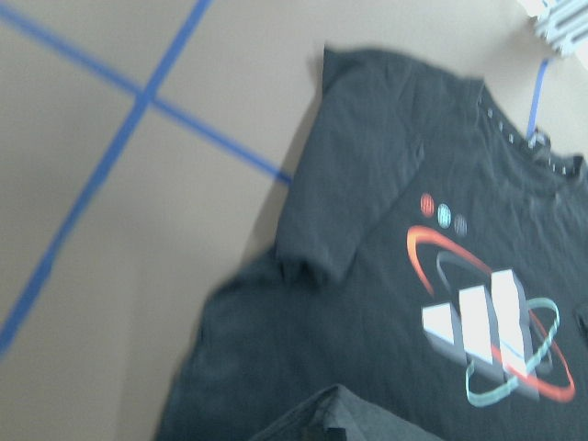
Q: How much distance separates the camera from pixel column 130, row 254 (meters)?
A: About 0.330 m
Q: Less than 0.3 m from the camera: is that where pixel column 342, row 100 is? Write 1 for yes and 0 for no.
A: 0
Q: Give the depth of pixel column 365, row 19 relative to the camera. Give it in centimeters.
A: About 51.6 cm
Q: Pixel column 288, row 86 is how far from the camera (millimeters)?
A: About 440 mm
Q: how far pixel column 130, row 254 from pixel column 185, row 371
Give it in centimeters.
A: About 9.9 cm
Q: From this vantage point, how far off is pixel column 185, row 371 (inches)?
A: About 12.7 in
